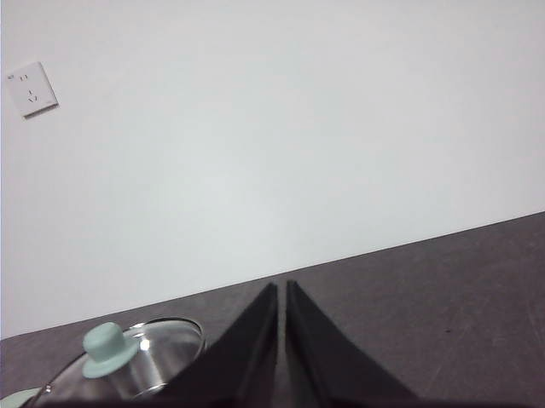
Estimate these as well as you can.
The estimated depth of the spot at (326, 265) from the camera is 0.784 metres.
Of the spot at (495, 358) and the spot at (128, 204), the camera is farther from the spot at (128, 204).
The distance from the spot at (148, 89) to the spot at (326, 265) is 0.491 metres.
